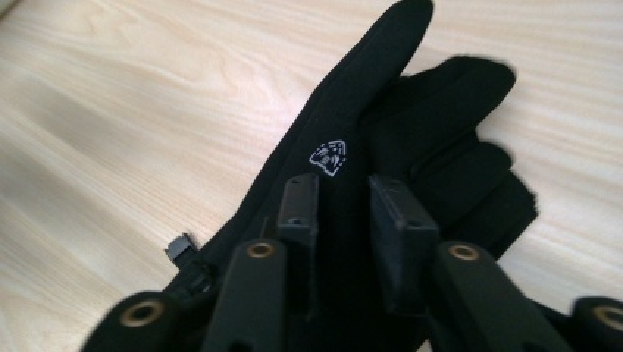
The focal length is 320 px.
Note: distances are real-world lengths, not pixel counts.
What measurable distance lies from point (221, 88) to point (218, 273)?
11.9 centimetres

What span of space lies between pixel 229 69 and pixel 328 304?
166mm

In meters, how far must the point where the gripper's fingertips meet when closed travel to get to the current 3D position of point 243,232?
0.045

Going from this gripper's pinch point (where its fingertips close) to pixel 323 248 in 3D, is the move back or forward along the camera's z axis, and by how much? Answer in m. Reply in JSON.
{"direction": "back", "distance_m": 0.018}

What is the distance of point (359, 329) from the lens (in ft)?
0.304

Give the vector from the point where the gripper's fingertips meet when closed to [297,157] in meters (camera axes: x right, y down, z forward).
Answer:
(-0.014, -0.013, 0.007)

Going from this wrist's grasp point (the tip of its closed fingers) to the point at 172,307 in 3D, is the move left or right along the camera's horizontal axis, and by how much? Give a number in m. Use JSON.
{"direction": "left", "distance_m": 0.033}

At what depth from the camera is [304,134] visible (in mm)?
123

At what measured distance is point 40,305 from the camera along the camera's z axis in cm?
16.8

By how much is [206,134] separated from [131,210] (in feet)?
0.198

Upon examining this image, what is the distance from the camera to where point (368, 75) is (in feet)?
0.395

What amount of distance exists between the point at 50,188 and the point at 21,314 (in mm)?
72

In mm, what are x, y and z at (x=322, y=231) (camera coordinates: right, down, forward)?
(3, 17, 96)

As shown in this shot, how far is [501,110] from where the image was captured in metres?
0.160

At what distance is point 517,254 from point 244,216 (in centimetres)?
11.7

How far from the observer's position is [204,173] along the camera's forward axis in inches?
7.07

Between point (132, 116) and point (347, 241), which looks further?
point (132, 116)

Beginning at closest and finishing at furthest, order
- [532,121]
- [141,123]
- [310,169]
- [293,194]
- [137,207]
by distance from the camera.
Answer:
1. [293,194]
2. [310,169]
3. [532,121]
4. [137,207]
5. [141,123]

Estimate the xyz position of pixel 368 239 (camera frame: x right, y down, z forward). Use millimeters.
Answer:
(17, 20, 98)

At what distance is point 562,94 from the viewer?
15.8 cm

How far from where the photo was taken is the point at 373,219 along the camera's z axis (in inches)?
3.71

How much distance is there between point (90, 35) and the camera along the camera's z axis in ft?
0.813

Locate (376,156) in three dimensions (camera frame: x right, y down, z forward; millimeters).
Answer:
(24, -7, 115)

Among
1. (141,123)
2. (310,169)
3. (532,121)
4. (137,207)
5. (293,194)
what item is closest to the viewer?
(293,194)

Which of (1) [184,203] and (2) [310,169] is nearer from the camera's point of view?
(2) [310,169]

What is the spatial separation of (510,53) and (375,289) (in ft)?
0.506

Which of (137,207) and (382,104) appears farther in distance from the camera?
(137,207)
